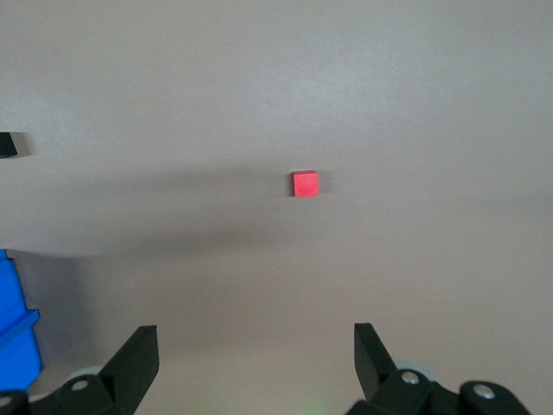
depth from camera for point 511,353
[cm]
61.9 cm

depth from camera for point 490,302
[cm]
59.3 cm

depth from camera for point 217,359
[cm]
61.5 cm

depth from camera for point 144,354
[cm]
13.5 cm

